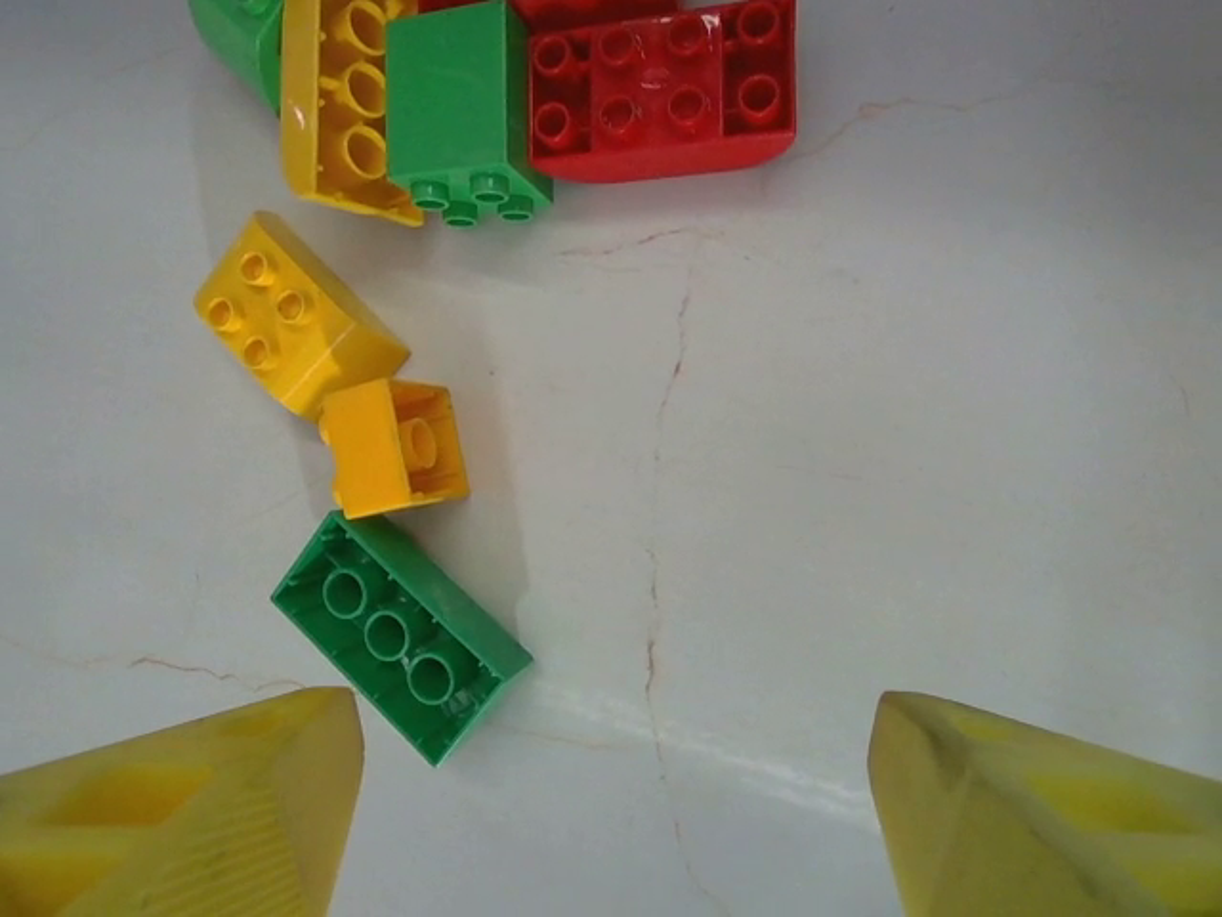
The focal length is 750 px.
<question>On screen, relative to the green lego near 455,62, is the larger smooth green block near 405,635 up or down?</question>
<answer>Down.</answer>
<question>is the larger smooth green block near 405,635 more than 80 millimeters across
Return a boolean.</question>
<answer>False</answer>
